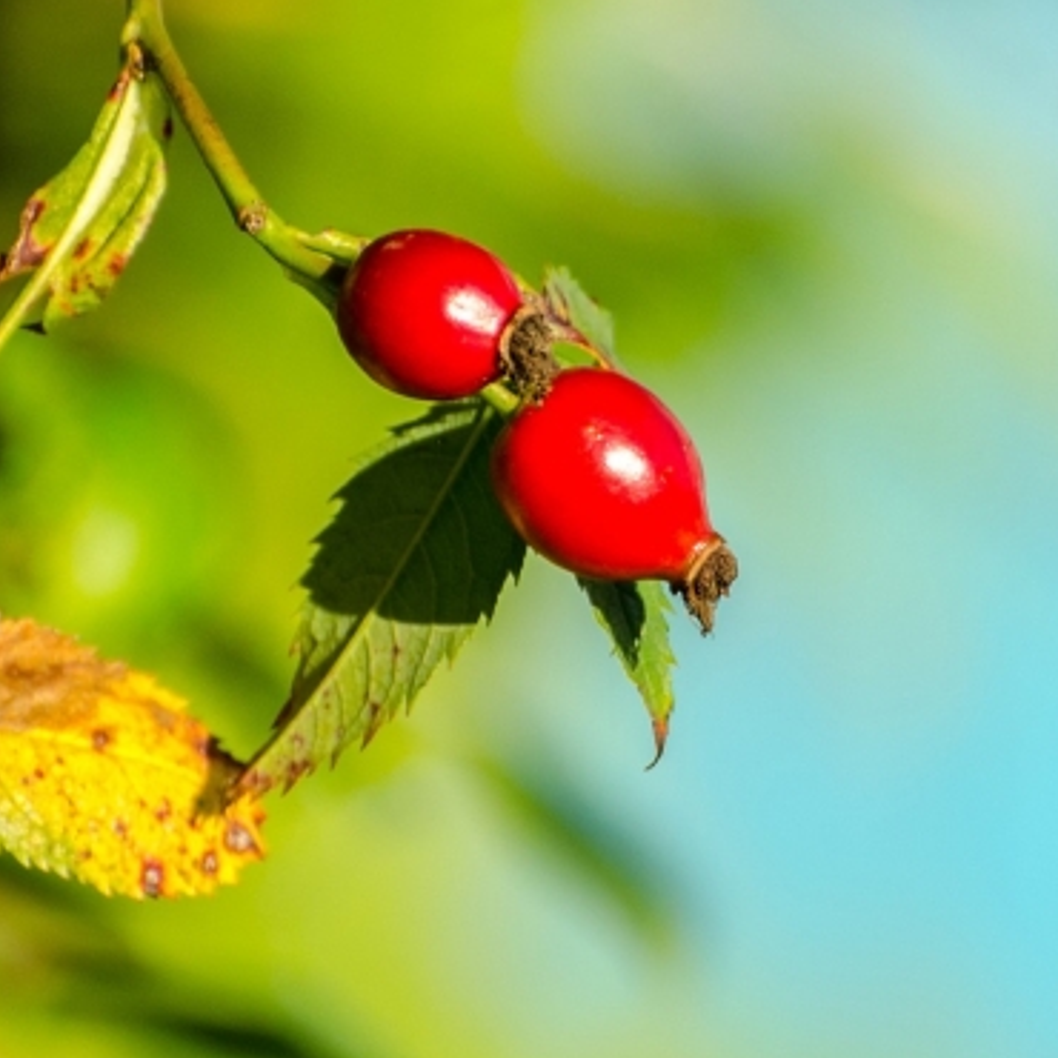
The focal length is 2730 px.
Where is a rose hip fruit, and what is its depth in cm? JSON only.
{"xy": [613, 490], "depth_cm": 17.6}
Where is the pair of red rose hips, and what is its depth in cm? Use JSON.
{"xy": [564, 427], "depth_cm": 17.7}
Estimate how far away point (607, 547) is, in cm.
17.9
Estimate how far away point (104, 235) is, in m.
0.20
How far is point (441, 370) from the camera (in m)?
0.18
